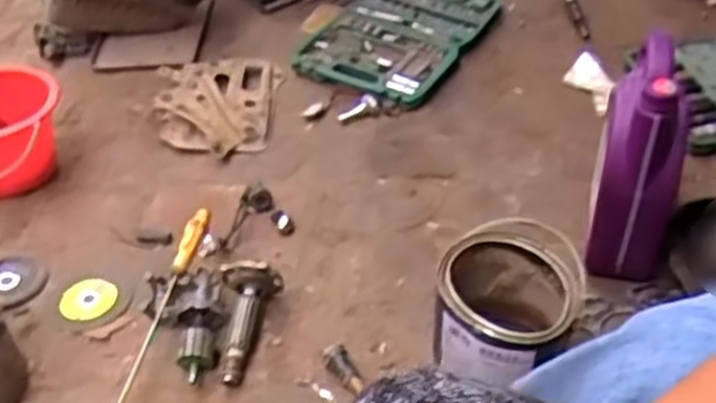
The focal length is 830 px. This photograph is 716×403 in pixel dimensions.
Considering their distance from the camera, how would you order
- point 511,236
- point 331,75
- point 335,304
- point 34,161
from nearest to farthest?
point 511,236, point 335,304, point 34,161, point 331,75

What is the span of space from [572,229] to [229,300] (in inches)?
17.89

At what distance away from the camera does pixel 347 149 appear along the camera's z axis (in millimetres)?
1219

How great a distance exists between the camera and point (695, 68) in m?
1.310

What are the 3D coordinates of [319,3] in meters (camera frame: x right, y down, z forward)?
(-0.063, -0.342, 1.457)

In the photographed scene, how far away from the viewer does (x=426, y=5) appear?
1.436 m

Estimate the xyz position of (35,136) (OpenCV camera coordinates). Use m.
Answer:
(-0.406, -0.083, 1.123)

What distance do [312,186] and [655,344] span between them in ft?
2.543

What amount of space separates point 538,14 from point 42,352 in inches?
38.46

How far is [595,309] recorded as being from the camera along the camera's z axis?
1.021m

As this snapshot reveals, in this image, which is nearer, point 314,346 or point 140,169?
point 314,346

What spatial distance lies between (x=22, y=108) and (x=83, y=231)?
19.6 cm

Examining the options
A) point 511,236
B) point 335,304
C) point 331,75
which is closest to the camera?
point 511,236

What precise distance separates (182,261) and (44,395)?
0.660 feet

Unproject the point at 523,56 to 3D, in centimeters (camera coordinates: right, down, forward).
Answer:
(28.4, -24.9, 139.4)

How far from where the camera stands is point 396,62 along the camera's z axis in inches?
52.19

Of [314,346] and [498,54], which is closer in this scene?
[314,346]

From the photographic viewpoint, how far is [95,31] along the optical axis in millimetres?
1387

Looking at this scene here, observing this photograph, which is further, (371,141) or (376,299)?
(371,141)

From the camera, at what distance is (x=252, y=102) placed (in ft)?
4.204

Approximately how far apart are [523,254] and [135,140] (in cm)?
61.7

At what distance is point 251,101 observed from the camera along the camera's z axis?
128.3 centimetres

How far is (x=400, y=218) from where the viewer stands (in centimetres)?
113.3
